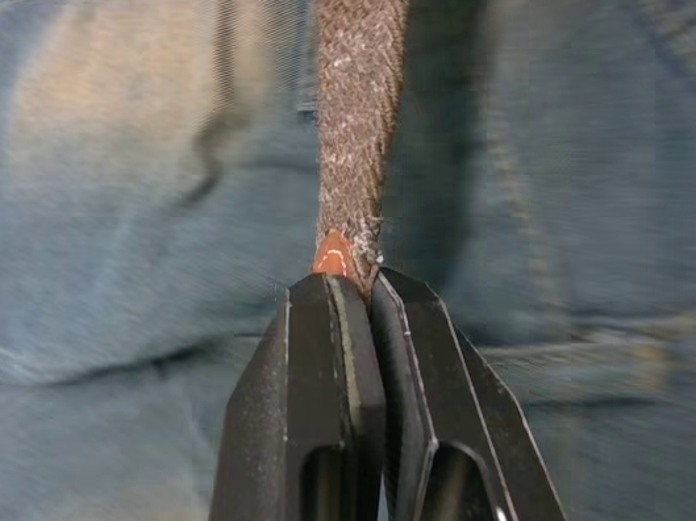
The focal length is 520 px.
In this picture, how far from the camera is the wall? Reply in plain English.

I can't see the wall here.

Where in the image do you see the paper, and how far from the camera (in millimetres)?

I can't tell, because I don't see any paper.

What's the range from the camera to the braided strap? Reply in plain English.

Looking through the camera, the braided strap is about 101 mm away.

